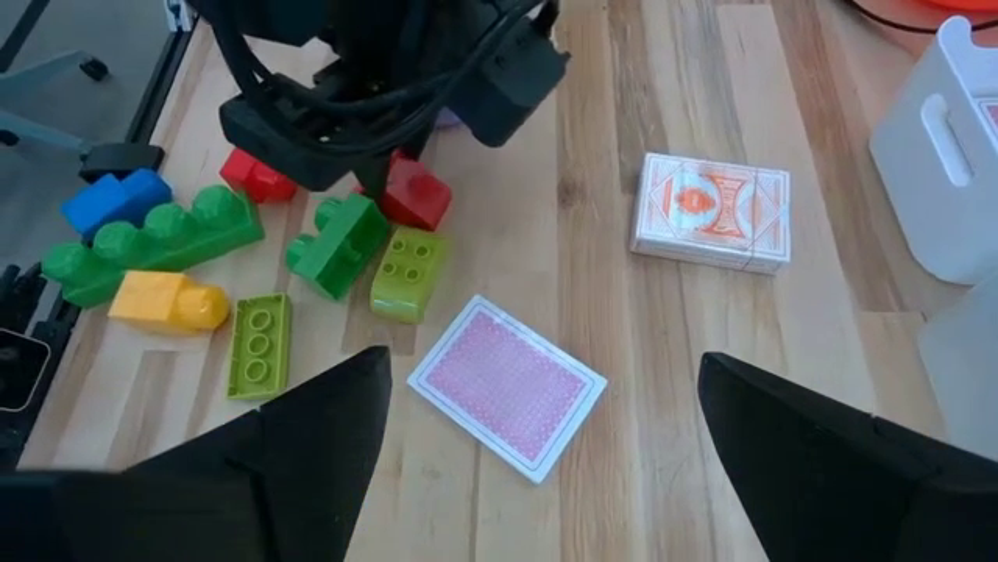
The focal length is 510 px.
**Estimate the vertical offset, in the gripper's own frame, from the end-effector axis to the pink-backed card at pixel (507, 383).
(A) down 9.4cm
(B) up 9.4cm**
A

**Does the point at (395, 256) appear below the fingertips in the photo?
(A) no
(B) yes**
A

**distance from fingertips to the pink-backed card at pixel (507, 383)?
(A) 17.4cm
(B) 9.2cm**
A

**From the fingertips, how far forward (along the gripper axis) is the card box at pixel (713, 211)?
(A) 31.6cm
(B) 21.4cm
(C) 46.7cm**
B

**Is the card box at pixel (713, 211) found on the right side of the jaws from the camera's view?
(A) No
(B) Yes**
B

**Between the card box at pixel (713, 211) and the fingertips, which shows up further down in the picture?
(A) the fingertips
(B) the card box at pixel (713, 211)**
A

